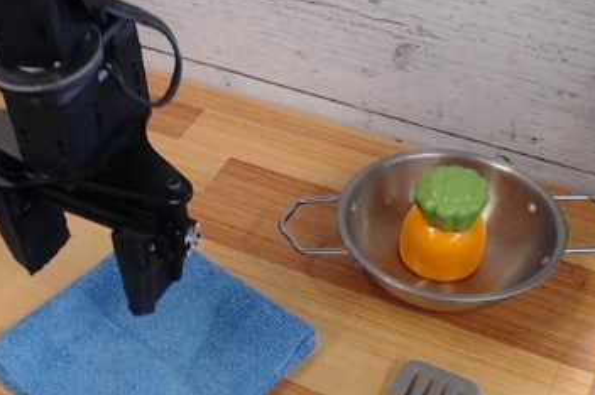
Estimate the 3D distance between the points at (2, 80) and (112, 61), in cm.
4.2
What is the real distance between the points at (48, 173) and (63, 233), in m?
0.071
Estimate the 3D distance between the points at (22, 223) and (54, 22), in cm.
11.0
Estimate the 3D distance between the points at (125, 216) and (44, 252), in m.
0.068
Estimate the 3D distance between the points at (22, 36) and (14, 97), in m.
0.029
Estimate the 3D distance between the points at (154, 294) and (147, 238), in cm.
3.2
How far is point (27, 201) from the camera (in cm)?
40.3
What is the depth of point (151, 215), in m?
0.359
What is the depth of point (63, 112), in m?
0.338
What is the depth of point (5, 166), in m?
0.391
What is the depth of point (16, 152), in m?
0.373
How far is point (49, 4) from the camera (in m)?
0.311
